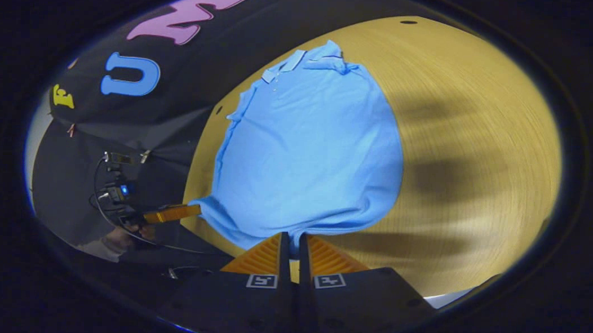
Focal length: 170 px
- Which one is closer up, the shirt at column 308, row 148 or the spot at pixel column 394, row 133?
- the spot at pixel column 394, row 133
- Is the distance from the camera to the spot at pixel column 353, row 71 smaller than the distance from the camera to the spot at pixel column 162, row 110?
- yep
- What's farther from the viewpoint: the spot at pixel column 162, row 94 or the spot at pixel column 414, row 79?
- the spot at pixel column 162, row 94
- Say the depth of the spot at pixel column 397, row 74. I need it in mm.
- 186 millimetres
